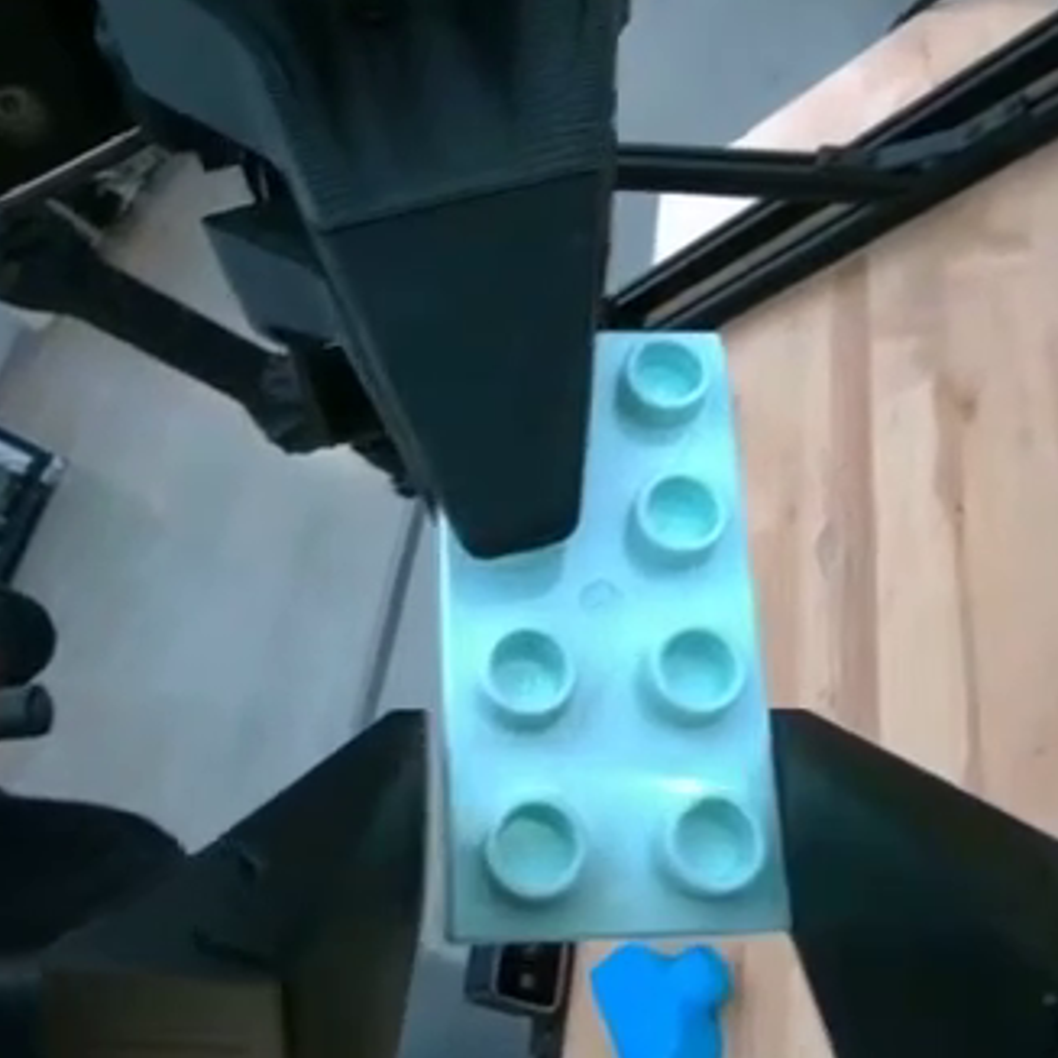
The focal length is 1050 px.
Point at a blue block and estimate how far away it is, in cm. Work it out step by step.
Position in the image: (613, 842)
Endpoints: (445, 643), (756, 630)
Size in pixels = sqrt((756 - 445)^2 + (643 - 630)^2) = 311 px
Physical size: about 3.1 cm
Depth = focal length * physical size / size in pixels = 1050 * 3.1 / 311 = 10.5 cm
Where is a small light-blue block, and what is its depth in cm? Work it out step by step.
Position in the image: (658, 988)
Endpoints: (603, 1024), (716, 1024)
Size in pixels = 716 - 603 = 113 px
Physical size: about 5.2 cm
Depth = focal length * physical size / size in pixels = 1050 * 5.2 / 113 = 48.3 cm
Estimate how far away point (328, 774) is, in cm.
8.7
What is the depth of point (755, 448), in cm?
63.6
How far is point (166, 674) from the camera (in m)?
3.679
